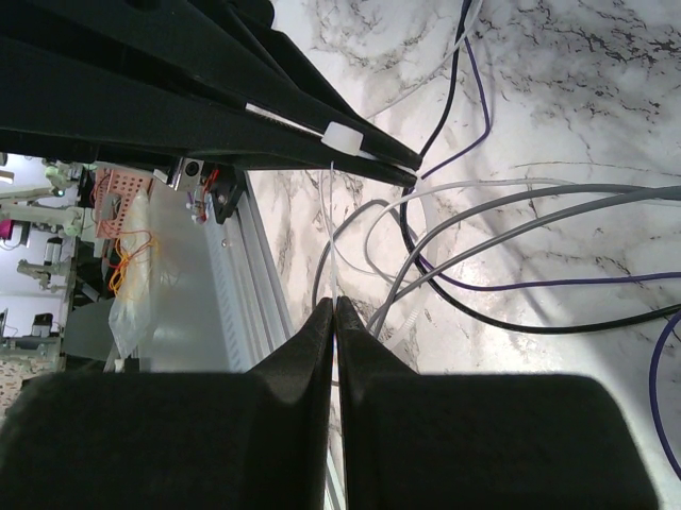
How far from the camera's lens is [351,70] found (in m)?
0.313

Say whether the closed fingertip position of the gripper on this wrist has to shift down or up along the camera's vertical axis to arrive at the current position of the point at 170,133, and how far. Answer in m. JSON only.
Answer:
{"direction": "up", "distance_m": 0.050}

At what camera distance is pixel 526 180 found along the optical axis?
0.185 metres

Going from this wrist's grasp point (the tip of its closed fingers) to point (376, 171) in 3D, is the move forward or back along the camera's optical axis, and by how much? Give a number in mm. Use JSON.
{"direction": "back", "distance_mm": 33}

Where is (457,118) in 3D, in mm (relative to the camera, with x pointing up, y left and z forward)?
(74, -61, 223)

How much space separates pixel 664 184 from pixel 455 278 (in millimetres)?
93

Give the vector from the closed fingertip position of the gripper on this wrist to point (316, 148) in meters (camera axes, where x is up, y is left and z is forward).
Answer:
(0.047, 0.001, -0.038)

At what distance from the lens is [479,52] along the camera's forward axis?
0.216 m

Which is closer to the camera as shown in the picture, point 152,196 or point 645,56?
point 645,56

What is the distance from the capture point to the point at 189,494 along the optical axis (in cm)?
2.8

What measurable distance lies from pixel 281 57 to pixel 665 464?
184 mm

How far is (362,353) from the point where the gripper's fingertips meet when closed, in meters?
0.057

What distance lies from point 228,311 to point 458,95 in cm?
32.3

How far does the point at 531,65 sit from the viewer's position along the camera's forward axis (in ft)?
0.625

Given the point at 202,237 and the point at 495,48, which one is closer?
the point at 495,48

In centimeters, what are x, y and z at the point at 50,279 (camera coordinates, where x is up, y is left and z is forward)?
(-18.5, 237.3, 335.8)

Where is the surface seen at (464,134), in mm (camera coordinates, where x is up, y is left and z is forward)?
(64, -63, 217)

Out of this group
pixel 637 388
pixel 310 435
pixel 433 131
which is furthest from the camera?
pixel 433 131

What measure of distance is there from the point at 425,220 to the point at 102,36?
6.76 inches

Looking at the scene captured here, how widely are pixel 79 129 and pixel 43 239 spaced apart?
4170mm

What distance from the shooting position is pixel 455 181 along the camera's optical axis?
0.712 feet

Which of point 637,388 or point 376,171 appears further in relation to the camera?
point 637,388

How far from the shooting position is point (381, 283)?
0.831ft

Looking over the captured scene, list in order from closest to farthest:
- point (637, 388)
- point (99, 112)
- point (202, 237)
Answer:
point (99, 112)
point (637, 388)
point (202, 237)

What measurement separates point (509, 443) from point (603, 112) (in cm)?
17.4

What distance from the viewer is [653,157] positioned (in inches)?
5.74

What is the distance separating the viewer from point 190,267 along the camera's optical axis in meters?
0.578
